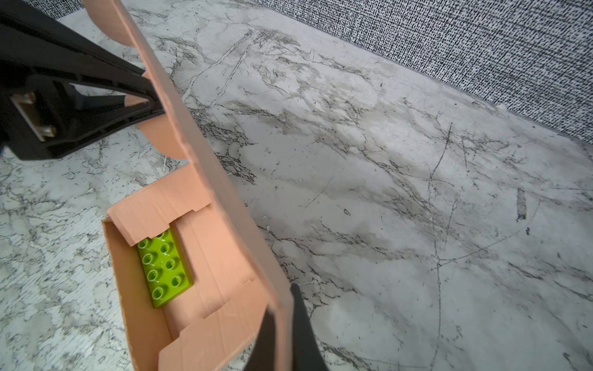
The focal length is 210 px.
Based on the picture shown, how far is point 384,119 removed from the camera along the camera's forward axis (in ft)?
0.99

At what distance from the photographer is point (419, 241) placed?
0.727 feet

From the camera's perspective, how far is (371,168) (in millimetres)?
264

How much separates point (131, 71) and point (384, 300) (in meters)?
0.26

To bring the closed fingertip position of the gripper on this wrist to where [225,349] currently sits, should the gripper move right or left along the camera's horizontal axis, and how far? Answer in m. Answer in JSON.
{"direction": "left", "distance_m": 0.041}

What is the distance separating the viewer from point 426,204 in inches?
9.50

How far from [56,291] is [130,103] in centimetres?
19.4

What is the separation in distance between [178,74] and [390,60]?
36.6cm

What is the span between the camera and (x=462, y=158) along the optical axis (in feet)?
0.89

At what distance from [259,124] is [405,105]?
0.728 feet

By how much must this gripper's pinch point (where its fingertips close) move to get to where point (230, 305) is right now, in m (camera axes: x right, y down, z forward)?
(-0.044, 0.045, 0.072)

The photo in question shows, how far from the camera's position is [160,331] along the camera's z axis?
17.2 cm

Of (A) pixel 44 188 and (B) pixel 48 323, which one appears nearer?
(B) pixel 48 323

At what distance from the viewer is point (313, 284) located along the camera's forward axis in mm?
201

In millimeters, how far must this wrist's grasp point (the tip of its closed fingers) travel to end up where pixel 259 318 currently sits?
75

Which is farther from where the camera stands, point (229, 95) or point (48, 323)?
point (229, 95)

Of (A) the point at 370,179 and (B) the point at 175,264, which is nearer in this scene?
(B) the point at 175,264

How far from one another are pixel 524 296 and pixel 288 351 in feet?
0.89

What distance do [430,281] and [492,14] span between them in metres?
0.36

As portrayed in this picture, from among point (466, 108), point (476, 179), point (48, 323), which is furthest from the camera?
point (466, 108)

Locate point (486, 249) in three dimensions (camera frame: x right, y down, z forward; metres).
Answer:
(0.210, 0.070, 0.219)

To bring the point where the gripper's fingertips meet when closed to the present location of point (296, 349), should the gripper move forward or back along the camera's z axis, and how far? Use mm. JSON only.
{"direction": "back", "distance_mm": 34}

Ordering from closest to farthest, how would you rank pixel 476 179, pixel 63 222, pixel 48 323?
pixel 48 323 < pixel 63 222 < pixel 476 179

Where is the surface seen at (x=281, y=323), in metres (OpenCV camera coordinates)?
(-0.002, 0.046, 0.070)

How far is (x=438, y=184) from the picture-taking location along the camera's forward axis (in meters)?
0.25

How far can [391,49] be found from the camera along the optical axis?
1.281ft

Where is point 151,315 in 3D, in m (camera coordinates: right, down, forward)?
(-0.113, 0.107, 0.173)
